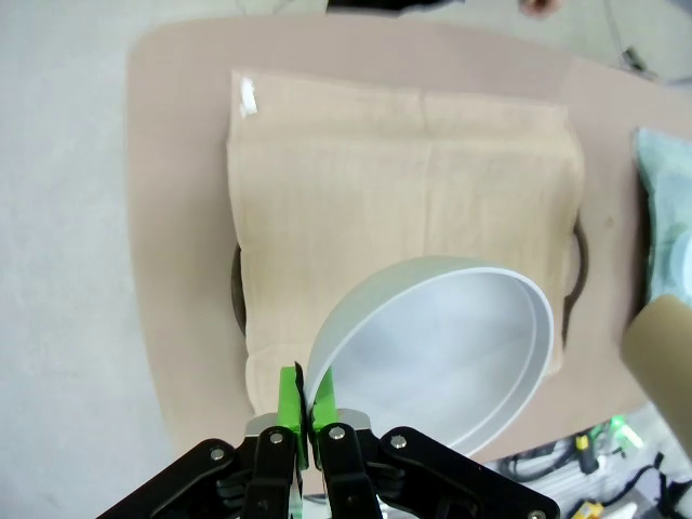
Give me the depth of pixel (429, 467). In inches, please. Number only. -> 3.6
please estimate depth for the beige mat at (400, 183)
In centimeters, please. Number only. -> 40.1
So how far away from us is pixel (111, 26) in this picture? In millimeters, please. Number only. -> 1019
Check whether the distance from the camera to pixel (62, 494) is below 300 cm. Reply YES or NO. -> YES
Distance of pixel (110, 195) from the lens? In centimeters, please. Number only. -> 114.6
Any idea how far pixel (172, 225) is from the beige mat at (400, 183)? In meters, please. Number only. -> 0.242
